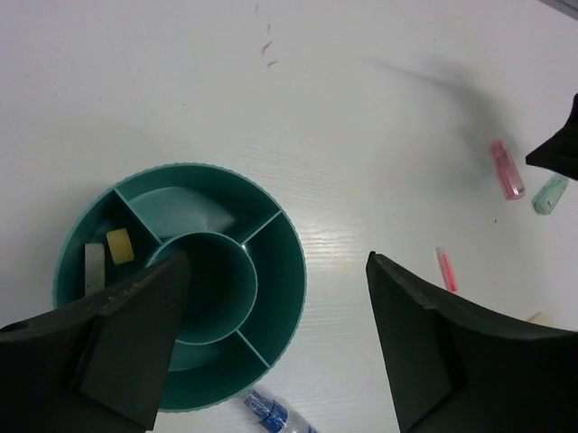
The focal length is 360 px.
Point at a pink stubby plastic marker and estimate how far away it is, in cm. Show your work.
Location: (512, 185)
Endpoints: (496, 141), (517, 198)
Apparent size = √((517 − 496)² + (198 − 141)²) = 61 px
Physical size ≈ 8.3 cm
Depth = focal length × physical size ÷ apparent size = 360 × 8.3 ÷ 61 = 49.0 cm
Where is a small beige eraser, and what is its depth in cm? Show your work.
Location: (119, 241)
Endpoints: (116, 230), (124, 263)
Apparent size = √((124 − 116)² + (263 − 230)²) = 34 px
Physical size ≈ 2.2 cm
Depth = focal length × physical size ÷ apparent size = 360 × 2.2 ÷ 34 = 23.3 cm
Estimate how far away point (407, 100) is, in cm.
42.6
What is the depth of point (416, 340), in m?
0.09
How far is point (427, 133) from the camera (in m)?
0.43
